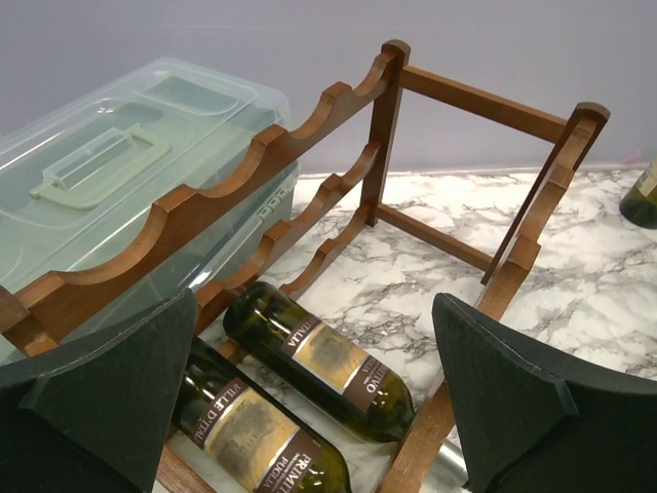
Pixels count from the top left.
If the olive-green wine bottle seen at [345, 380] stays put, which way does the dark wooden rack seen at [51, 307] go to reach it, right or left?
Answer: Right
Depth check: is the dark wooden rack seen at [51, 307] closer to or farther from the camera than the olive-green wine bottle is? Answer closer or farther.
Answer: Closer
